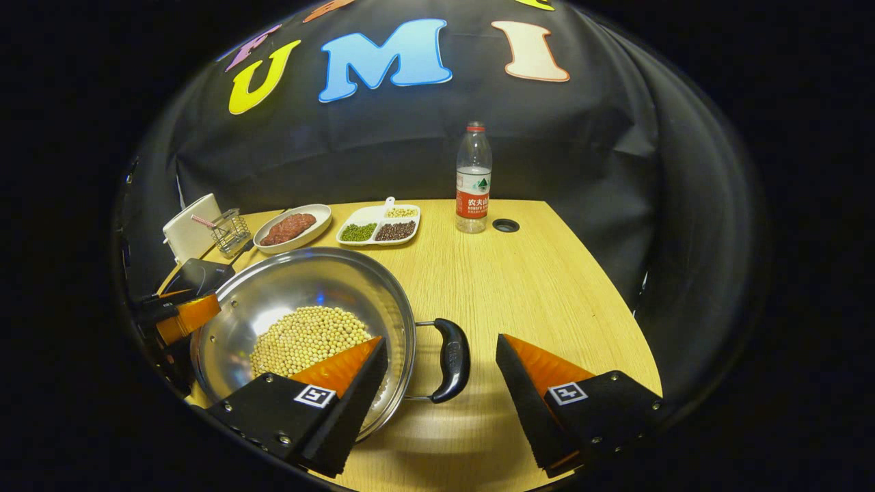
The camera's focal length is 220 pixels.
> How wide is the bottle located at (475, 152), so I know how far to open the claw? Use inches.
It's about 2.3 in across.
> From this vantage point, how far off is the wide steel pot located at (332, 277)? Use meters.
The wide steel pot located at (332, 277) sits about 0.254 m away.
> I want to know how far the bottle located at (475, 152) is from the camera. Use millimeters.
327 mm or so.
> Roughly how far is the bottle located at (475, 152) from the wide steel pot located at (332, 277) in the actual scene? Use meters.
Roughly 0.305 m.
